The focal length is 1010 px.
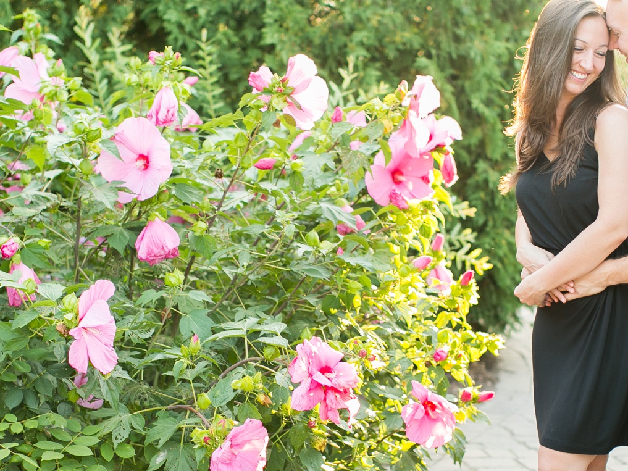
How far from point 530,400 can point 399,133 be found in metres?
3.44

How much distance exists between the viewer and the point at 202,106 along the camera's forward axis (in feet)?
18.5

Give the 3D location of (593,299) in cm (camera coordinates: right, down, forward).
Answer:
(77, 17, 276)

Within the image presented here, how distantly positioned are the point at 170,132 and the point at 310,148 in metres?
0.49

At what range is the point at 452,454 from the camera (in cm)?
335

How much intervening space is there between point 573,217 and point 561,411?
54cm

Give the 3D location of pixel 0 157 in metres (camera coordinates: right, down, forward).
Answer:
(-0.93, -0.23, 3.05)

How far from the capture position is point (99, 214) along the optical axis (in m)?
3.14

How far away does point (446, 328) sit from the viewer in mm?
3354

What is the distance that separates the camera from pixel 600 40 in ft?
9.04

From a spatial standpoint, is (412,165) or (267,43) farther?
(267,43)

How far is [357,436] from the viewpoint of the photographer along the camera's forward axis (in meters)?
3.21

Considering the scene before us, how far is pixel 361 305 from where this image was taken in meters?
3.21

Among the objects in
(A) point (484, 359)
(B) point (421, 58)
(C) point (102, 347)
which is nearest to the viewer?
(C) point (102, 347)

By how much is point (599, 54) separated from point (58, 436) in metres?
1.78

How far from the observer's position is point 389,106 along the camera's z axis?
9.66ft

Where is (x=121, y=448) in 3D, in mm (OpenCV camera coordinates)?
(-512, 567, 2672)

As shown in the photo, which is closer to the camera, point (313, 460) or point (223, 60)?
point (313, 460)

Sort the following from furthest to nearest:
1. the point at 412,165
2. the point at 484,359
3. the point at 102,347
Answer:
the point at 484,359
the point at 412,165
the point at 102,347

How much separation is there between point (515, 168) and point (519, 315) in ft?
11.8

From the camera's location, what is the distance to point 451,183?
3286mm

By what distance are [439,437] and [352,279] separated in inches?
21.2

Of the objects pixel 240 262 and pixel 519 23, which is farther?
pixel 519 23
